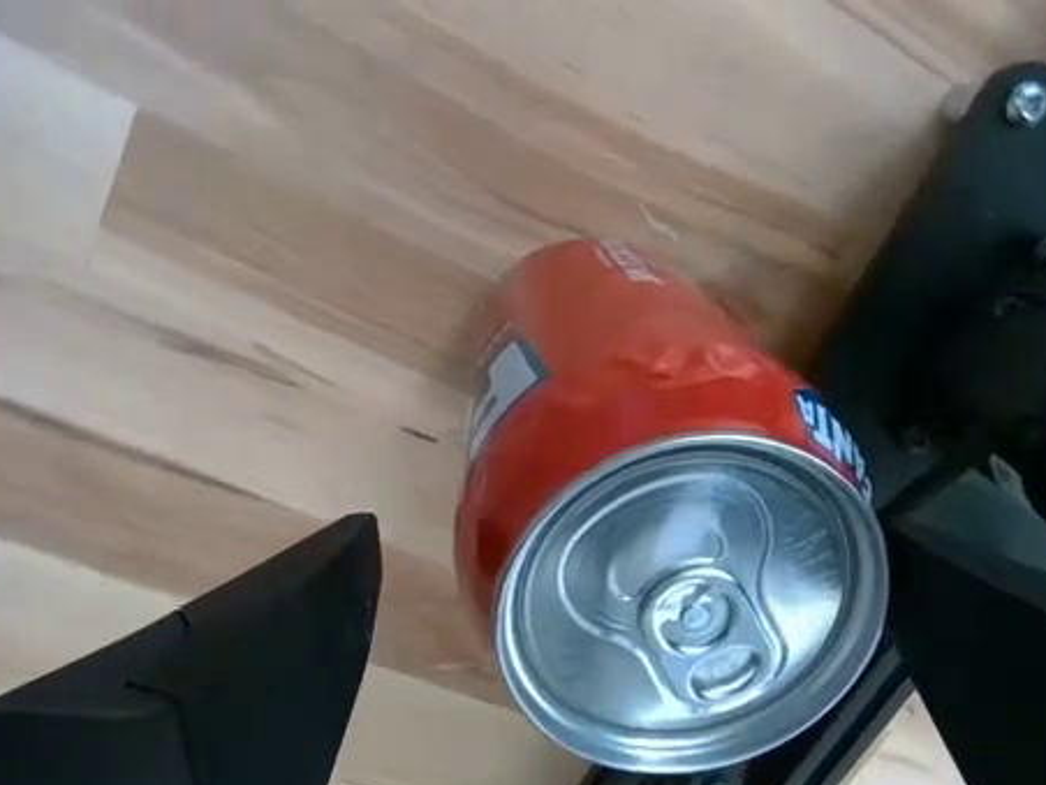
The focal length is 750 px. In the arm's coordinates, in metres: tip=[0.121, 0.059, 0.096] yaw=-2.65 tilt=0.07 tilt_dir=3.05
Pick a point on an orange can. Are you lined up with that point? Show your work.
Orange can: pixel (665, 545)
Going straight down, the gripper lands at: (649, 543)
Gap right in the picture ≈ 0.002 m
Gap up in the picture ≈ 0.004 m
Picture right, in the arm's axes = (cos(yaw), sin(yaw)) = (cos(-2.65), sin(-2.65)) = (-0.882, -0.472)
Picture up, in the arm's axes = (-sin(yaw), cos(yaw)) = (0.472, -0.882)
Move = gap right · picture right + gap up · picture up = 0.002 · (-0.882, -0.472) + 0.004 · (0.472, -0.882) = (0.000, -0.004) m
Goal = tip + move = (0.121, 0.059) + (0.000, -0.004) = (0.121, 0.055) m
Distance to move = √(0.000² + (-0.004)²) = 0.004 m
Lined up (within 0.02 m)? 0.004 < 0.02, so yes
